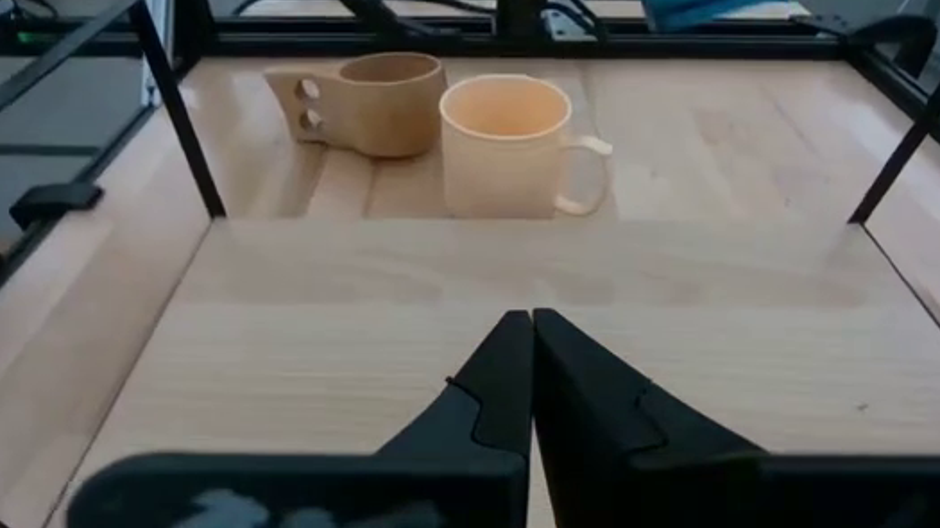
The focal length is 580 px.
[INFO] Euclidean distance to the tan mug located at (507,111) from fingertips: 31 cm
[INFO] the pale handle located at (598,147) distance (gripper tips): 27 cm
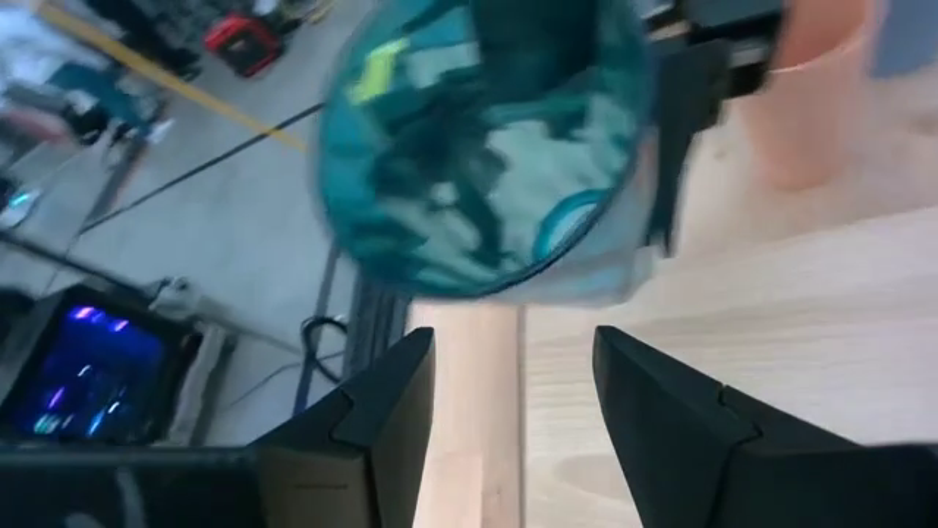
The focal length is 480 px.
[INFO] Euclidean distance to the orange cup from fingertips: 30 cm
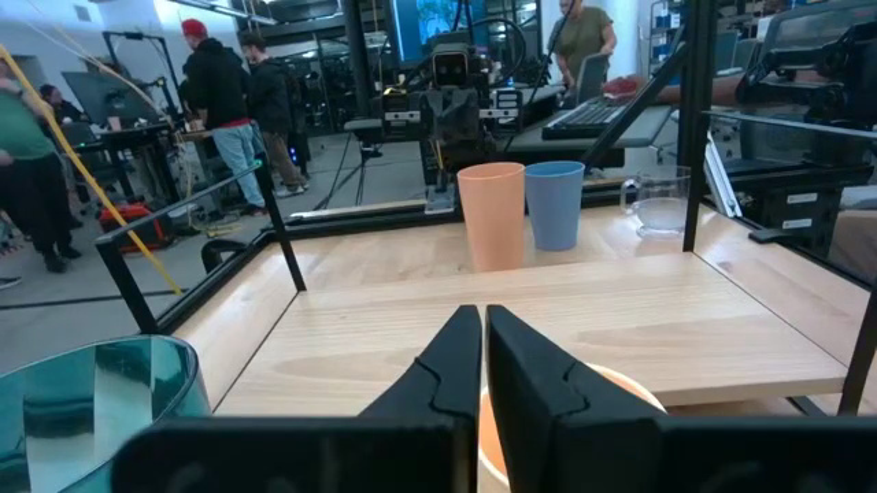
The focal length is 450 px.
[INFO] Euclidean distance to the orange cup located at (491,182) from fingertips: 39 cm
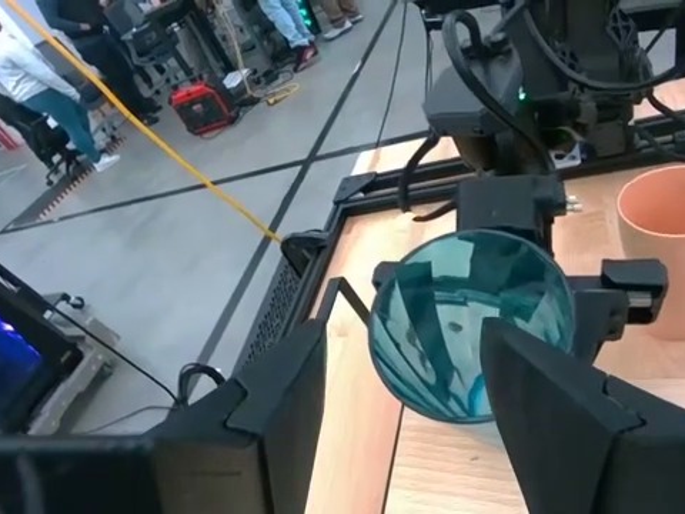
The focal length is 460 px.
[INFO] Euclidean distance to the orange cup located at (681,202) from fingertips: 36 cm
